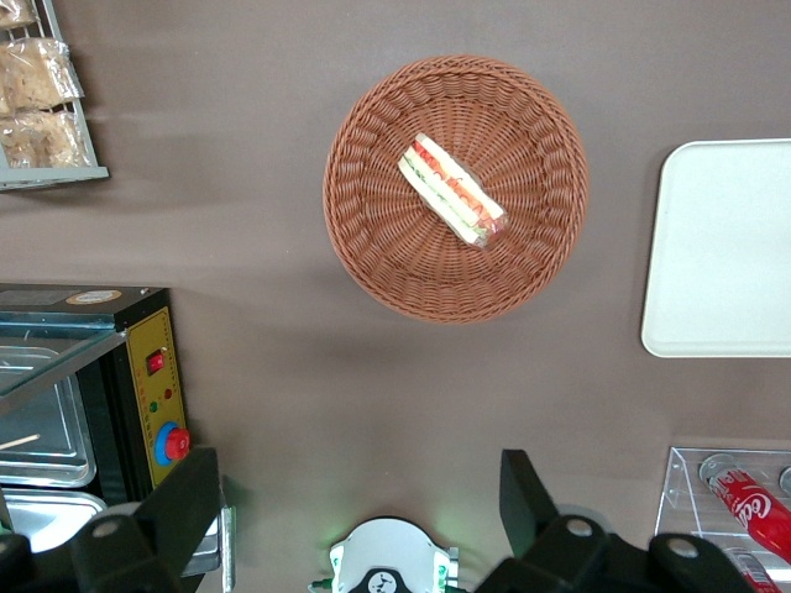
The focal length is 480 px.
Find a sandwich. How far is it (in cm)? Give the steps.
Position in the image: (451, 189)
Edges: (432, 208), (467, 173)
Size in pixels = sqrt((467 - 432)^2 + (208 - 173)^2) = 49 px
Physical size: about 5.0 cm
Depth = focal length * physical size / size in pixels = 480 * 5.0 / 49 = 49.0 cm
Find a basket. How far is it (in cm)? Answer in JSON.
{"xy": [371, 246], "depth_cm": 59.4}
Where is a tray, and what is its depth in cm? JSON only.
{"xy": [724, 246], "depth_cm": 57.7}
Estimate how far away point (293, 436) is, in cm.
70.6
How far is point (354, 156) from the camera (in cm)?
55.1
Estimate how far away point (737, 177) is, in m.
0.55
